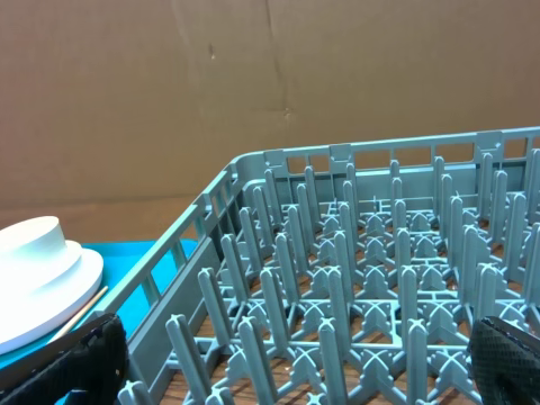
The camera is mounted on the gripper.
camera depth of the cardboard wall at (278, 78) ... 564 millimetres
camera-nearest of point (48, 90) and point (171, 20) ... point (171, 20)
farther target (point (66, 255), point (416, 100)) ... point (416, 100)
